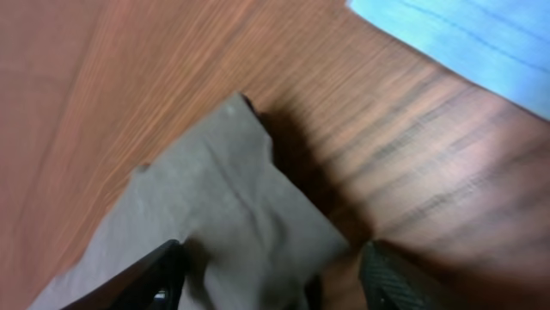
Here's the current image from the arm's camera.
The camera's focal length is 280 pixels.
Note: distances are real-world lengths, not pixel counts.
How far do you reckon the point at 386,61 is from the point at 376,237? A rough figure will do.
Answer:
Somewhere around 6 cm.
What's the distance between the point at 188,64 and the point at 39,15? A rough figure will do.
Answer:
Close to 19 cm.
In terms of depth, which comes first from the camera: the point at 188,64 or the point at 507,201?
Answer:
The point at 507,201, by the look of it.
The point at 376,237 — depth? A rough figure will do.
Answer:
Looks like 10 cm.
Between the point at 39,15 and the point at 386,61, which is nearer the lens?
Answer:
That's the point at 386,61.
